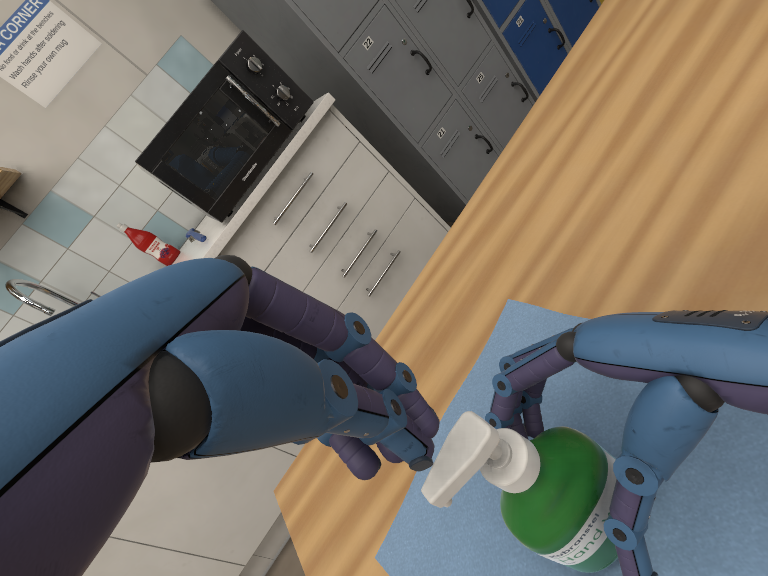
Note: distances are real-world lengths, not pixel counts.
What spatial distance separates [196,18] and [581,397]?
186.2 centimetres

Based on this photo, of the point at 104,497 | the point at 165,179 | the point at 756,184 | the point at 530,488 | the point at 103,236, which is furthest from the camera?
the point at 103,236

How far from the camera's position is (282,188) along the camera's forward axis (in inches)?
48.77

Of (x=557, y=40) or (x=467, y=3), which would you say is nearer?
(x=467, y=3)

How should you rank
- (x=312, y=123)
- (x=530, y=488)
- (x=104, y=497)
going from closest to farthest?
1. (x=104, y=497)
2. (x=530, y=488)
3. (x=312, y=123)

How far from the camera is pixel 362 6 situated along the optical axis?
4.500 ft

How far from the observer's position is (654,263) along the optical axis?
1.186 feet

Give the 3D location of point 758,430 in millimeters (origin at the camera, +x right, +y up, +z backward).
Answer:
(237, -90, -252)

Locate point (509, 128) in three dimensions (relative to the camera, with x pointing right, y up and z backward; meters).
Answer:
(0.567, 0.721, -1.792)

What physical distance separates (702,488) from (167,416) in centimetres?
32.2

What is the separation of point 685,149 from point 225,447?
50.0cm

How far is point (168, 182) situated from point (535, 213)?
964 millimetres

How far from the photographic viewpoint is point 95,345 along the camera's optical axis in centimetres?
7.1

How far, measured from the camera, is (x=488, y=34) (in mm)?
1640

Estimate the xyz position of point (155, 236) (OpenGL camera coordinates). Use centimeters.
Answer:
(-87.3, 19.7, -151.6)

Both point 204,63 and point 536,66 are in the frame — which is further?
point 536,66

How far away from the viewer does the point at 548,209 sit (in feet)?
1.628

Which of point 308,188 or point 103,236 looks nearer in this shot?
point 308,188

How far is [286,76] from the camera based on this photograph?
1.146m

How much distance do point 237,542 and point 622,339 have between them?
1630 mm

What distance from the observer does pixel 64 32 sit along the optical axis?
1352 mm

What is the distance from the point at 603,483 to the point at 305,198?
118.6 cm

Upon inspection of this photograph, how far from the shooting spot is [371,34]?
1.406 m
